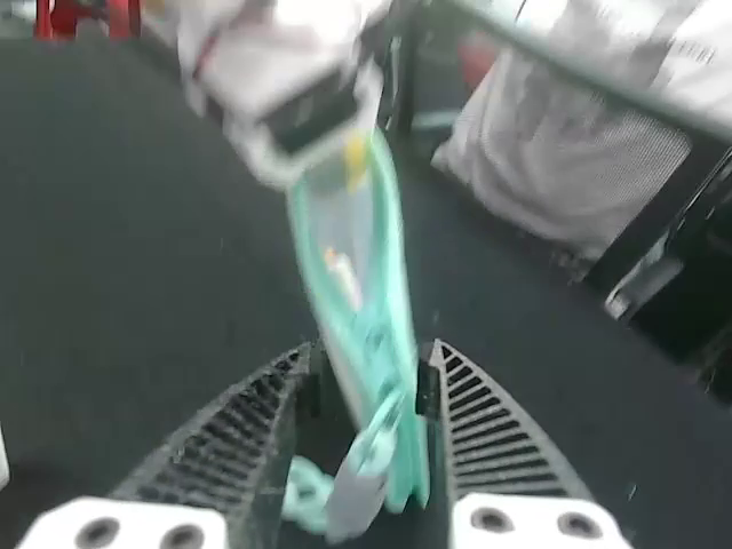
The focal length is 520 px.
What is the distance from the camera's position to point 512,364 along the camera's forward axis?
0.402 meters

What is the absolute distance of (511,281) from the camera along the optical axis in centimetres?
47.3

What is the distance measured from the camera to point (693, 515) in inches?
13.79

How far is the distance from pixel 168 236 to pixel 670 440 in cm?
41.1

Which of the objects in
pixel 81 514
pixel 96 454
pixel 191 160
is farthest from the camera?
pixel 191 160

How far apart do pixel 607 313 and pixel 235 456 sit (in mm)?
460

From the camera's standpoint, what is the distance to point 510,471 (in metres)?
0.087

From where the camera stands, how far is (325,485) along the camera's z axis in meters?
0.294

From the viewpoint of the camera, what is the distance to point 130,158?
452 millimetres

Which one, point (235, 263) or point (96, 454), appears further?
point (235, 263)

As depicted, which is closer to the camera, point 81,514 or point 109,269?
point 81,514

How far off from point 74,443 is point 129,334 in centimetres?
7.5

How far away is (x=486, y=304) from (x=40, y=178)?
1.225 feet

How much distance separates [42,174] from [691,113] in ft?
1.845

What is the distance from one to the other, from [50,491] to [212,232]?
0.693ft

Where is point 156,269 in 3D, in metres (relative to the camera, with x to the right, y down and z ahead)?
(-0.146, 0.002, 0.374)

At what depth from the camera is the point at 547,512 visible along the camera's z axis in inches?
2.99

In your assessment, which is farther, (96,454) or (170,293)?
(170,293)

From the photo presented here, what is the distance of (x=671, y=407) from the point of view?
1.365 feet

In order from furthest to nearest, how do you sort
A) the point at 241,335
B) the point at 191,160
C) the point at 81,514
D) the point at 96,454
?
the point at 191,160 > the point at 241,335 > the point at 96,454 > the point at 81,514

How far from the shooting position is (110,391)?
0.303 metres

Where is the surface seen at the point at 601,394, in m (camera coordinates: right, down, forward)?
(0.188, 0.099, 0.406)

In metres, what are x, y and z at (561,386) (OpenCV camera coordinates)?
(0.155, 0.092, 0.400)
